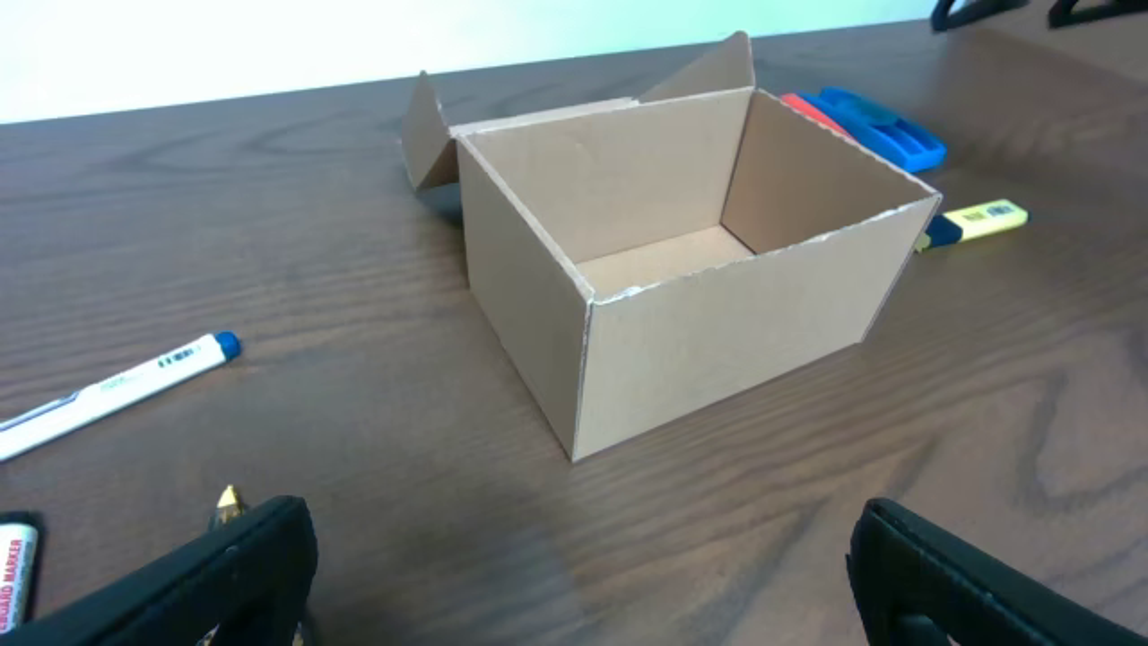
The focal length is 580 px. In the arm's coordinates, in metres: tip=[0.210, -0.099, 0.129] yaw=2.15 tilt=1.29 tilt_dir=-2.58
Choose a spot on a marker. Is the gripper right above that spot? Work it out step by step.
Marker: pixel (110, 395)
Going straight down, the gripper lands: below the picture
Error right in the picture ~ -0.206 m
Error up in the picture ~ 0.125 m
Picture right, in the arm's axes = (cos(yaw), sin(yaw)) = (cos(2.15), sin(2.15)) = (-0.547, 0.837)
Picture up, in the arm's axes = (-sin(yaw), cos(yaw)) = (-0.837, -0.547)
Move = error right * picture right + error up * picture up = -0.206 * (-0.547, 0.837) + 0.125 * (-0.837, -0.547) = (0.008, -0.241) m
Goal = tip + move = (0.210, -0.099) + (0.008, -0.241) = (0.218, -0.340) m
Distance to move = sqrt(0.008**2 + (-0.241)**2) = 0.241 m
Lined up (within 0.02 m)? 0.241 >= 0.02, so no
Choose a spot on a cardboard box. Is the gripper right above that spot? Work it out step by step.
Cardboard box: pixel (691, 230)
Going straight down, the gripper lands: below the picture
Error right in the picture ~ 0.089 m
Error up in the picture ~ 0.299 m
Picture right, in the arm's axes = (cos(yaw), sin(yaw)) = (cos(2.15), sin(2.15)) = (-0.547, 0.837)
Picture up, in the arm's axes = (-sin(yaw), cos(yaw)) = (-0.837, -0.547)
Move = error right * picture right + error up * picture up = 0.089 * (-0.547, 0.837) + 0.299 * (-0.837, -0.547) = (-0.299, -0.089) m
Goal = tip + move = (0.210, -0.099) + (-0.299, -0.089) = (-0.089, -0.188) m
Distance to move = sqrt((-0.299)**2 + (-0.089)**2) = 0.312 m
Lined up (within 0.02 m)? 0.312 >= 0.02, so no
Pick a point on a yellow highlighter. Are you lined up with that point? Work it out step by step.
Yellow highlighter: pixel (971, 223)
Going straight down, the gripper lands: below the picture
Error right in the picture ~ 0.292 m
Error up in the picture ~ 0.308 m
Picture right, in the arm's axes = (cos(yaw), sin(yaw)) = (cos(2.15), sin(2.15)) = (-0.547, 0.837)
Picture up, in the arm's axes = (-sin(yaw), cos(yaw)) = (-0.837, -0.547)
Move = error right * picture right + error up * picture up = 0.292 * (-0.547, 0.837) + 0.308 * (-0.837, -0.547) = (-0.418, 0.076) m
Goal = tip + move = (0.210, -0.099) + (-0.418, 0.076) = (-0.208, -0.023) m
Distance to move = sqrt((-0.418)**2 + 0.076**2) = 0.425 m
Lined up (within 0.02 m)? 0.425 >= 0.02, so no
